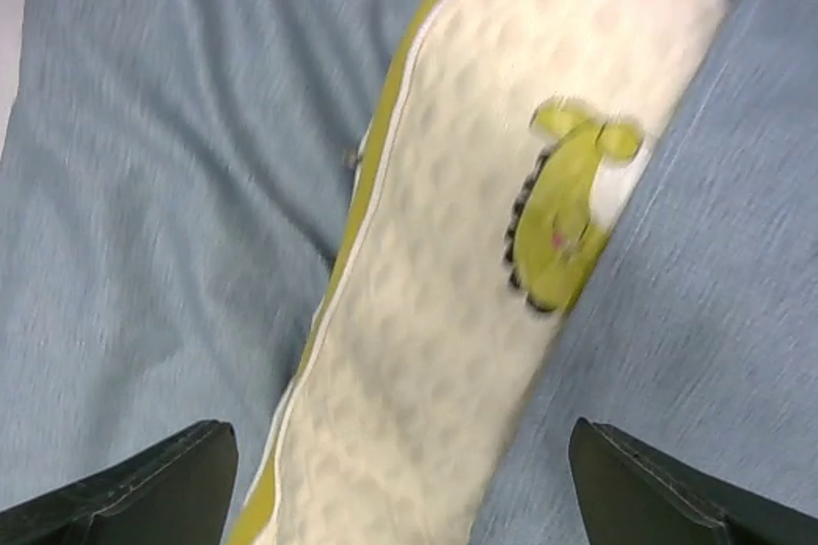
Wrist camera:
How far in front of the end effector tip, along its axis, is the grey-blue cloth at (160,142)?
~0.161 meters

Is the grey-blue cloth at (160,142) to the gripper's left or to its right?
left

